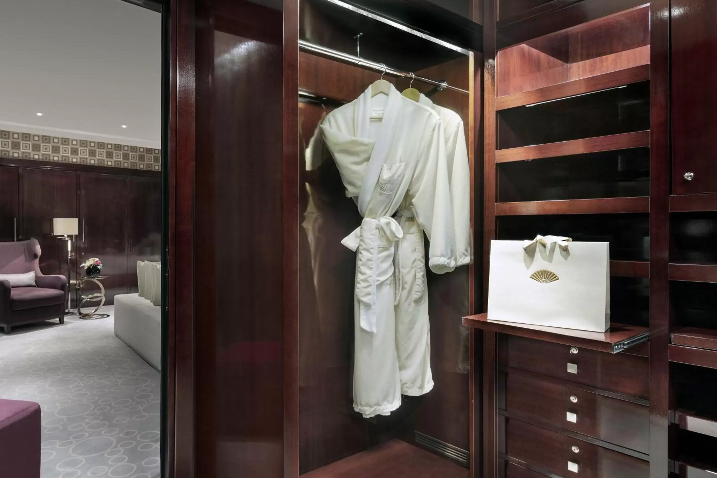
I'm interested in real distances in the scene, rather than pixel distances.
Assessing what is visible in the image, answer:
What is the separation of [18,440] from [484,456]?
1924mm

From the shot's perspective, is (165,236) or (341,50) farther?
(341,50)

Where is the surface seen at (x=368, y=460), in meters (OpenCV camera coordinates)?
(0.05, 1.07, 2.02)

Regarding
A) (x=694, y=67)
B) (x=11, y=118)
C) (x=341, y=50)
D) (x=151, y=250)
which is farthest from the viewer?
(x=11, y=118)

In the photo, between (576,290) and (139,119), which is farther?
(139,119)

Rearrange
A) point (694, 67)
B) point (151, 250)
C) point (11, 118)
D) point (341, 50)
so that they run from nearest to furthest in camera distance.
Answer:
point (694, 67) → point (341, 50) → point (151, 250) → point (11, 118)

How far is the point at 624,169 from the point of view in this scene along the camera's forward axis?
1.74 metres

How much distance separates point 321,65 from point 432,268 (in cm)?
105

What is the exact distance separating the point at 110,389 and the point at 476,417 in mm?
2357

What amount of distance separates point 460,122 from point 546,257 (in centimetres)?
76

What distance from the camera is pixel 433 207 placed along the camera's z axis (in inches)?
71.3

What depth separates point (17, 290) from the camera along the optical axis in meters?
2.63

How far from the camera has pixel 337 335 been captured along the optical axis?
1948mm

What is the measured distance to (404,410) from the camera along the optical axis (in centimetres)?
214

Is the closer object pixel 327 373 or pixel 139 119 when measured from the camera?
pixel 327 373

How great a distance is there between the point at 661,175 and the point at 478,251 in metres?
0.74

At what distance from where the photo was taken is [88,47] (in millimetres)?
3067

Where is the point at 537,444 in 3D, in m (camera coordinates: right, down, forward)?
(0.71, 0.82, 1.66)

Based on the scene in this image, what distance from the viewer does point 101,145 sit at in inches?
194

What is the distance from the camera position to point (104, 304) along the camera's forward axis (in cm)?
381

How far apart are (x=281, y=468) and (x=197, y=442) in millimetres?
295

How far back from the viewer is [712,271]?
4.11 feet

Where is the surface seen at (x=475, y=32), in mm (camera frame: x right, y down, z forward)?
(507, -900, 1804)
